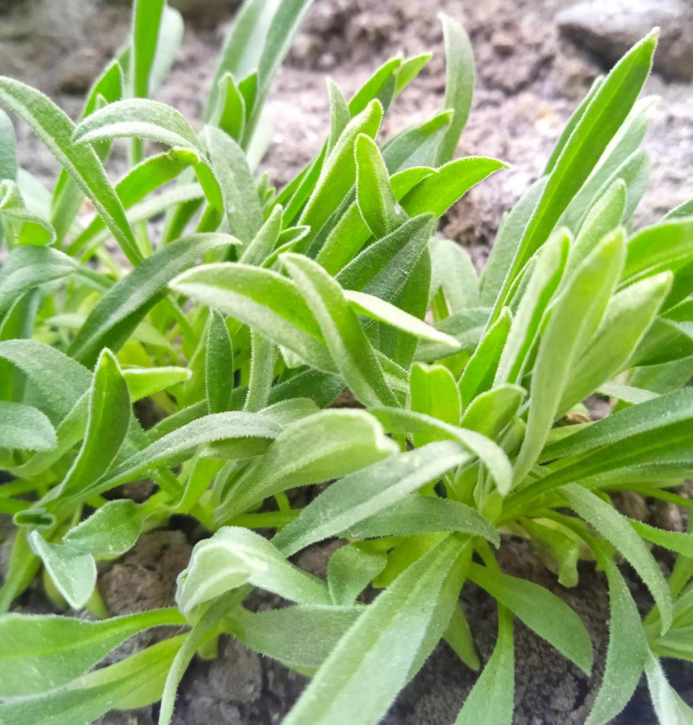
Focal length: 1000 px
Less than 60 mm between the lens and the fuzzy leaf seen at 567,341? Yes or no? No
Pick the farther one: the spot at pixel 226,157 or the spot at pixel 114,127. The more distant is the spot at pixel 226,157.
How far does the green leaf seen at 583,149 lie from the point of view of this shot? It's roughly 182 mm from the lens.
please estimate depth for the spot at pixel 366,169 Its depth is about 169 mm.
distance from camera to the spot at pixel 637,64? Roughly 175 mm.
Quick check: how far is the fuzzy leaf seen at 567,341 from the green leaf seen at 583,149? roughly 53 mm
